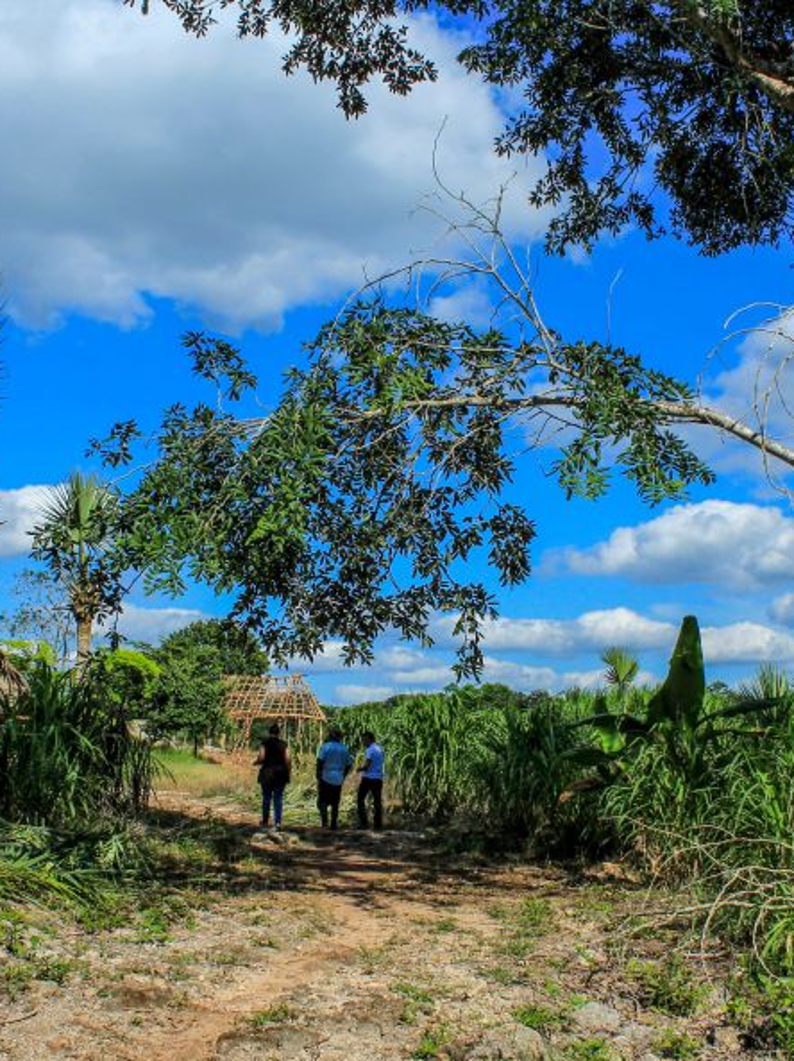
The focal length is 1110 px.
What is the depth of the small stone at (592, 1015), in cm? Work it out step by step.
Opposite edges: (569, 1016), (622, 1019)
True size ≈ 27.3 cm
Size in pixels = √((622 − 569)² + (1019 − 1016)²) = 53 px
Distance from the camera = focal length × true size / size in pixels = 1110 × 27.3 / 53 = 571.8 cm
